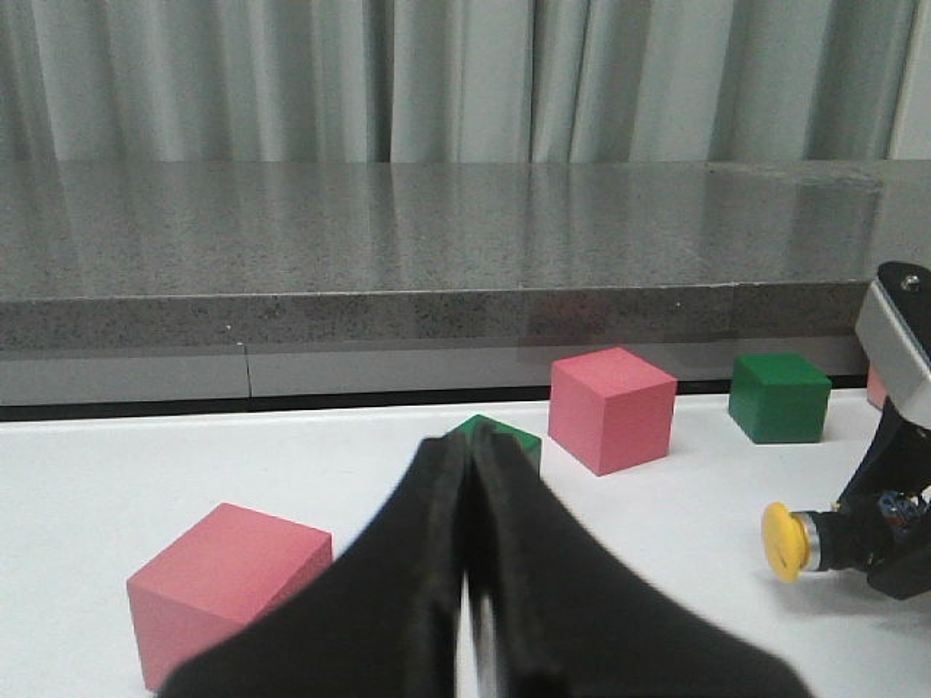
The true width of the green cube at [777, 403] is 6.6 cm.
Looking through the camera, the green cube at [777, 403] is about 49.3 cm away.
